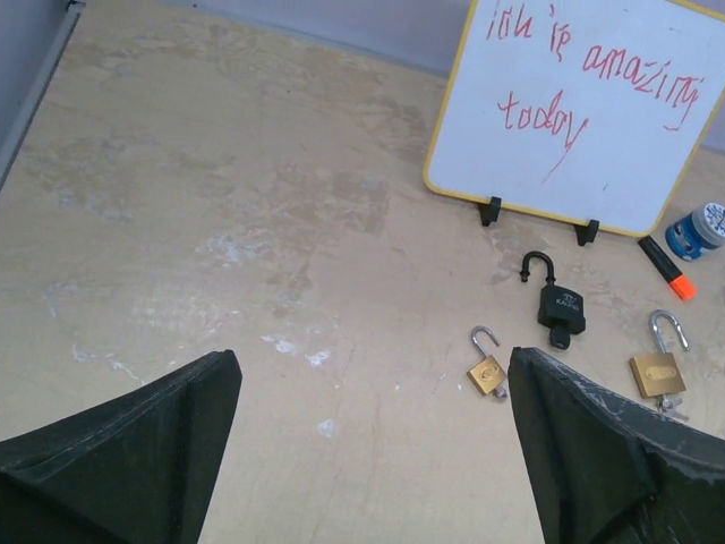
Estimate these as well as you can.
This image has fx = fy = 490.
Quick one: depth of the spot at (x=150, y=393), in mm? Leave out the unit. 106
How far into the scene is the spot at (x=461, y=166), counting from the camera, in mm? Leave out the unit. 590
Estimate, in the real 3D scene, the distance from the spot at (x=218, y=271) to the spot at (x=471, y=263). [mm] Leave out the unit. 296
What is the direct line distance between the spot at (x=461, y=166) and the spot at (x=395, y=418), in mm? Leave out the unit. 308
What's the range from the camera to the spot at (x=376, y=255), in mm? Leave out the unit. 569
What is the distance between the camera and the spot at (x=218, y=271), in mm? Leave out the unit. 516
